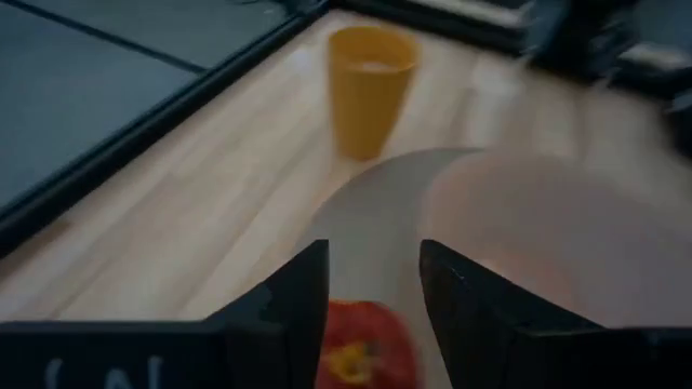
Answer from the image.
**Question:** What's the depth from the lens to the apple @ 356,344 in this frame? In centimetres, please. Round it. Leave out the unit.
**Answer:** 15

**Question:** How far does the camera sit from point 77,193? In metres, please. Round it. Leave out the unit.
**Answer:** 0.28

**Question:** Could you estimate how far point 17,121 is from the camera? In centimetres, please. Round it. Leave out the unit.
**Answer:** 160

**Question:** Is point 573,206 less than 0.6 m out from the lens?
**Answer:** yes

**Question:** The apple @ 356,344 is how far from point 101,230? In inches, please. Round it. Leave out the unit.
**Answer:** 9

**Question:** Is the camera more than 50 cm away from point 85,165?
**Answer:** no

